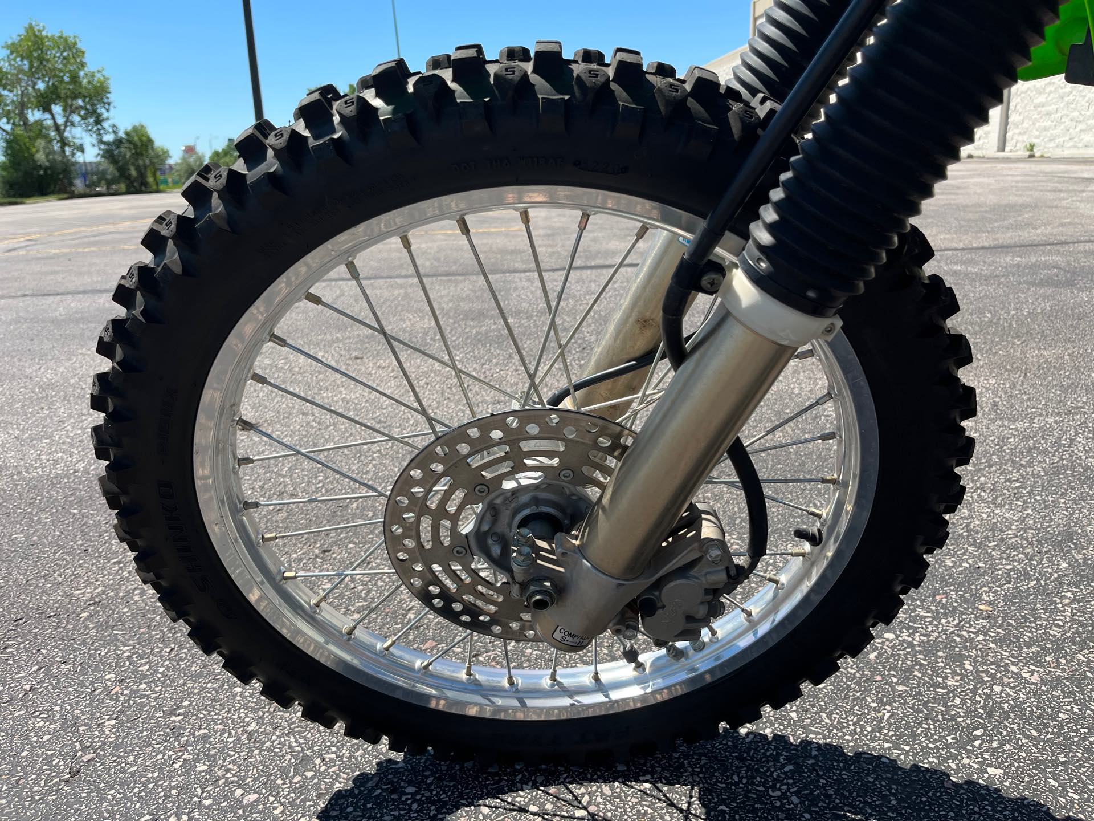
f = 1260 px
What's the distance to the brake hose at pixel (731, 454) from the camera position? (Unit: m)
0.927 m

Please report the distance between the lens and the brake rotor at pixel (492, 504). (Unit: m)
0.961 m

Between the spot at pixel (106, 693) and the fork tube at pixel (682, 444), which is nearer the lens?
the fork tube at pixel (682, 444)

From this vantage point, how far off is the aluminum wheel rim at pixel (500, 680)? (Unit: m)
1.031 m

